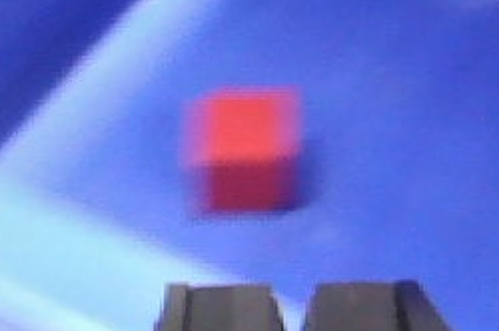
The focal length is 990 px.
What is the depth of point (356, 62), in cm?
46.9
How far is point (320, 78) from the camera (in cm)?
46.1
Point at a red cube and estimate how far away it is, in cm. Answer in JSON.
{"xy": [242, 134], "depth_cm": 38.4}
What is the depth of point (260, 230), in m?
0.399
